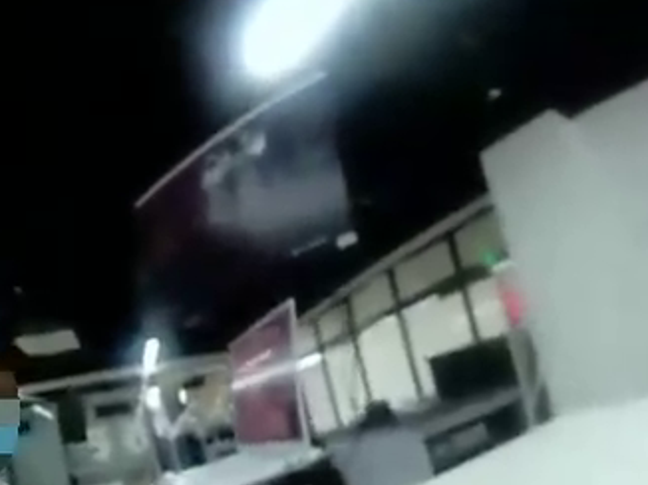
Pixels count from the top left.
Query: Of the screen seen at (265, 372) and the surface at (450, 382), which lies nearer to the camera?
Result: Looks like the screen seen at (265, 372).
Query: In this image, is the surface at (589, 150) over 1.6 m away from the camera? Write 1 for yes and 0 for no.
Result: 1
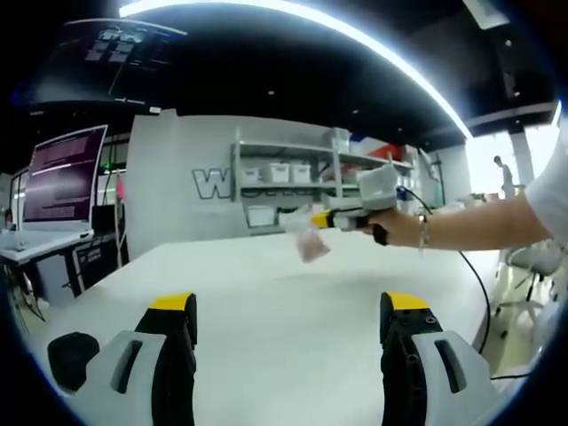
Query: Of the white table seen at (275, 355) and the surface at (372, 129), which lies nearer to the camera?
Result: Looks like the white table seen at (275, 355).
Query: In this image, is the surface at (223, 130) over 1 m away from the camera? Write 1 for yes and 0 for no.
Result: 1
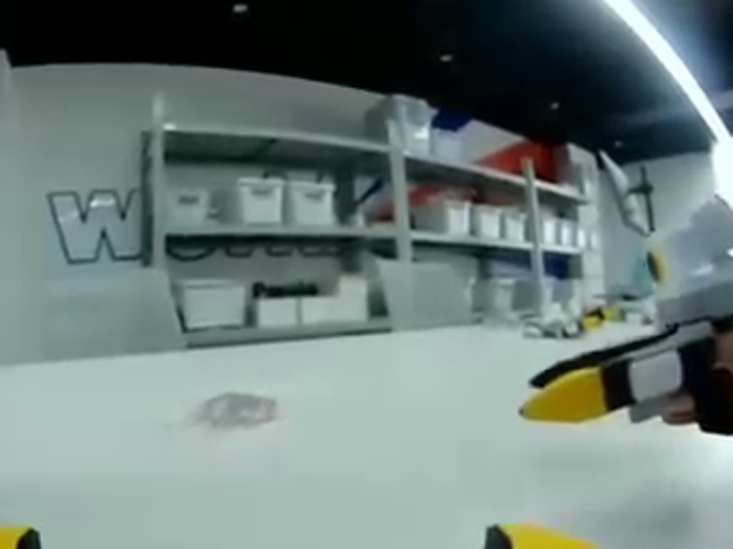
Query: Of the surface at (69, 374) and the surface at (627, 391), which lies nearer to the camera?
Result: Looks like the surface at (627, 391).
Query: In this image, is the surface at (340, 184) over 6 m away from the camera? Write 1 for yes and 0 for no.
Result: 0
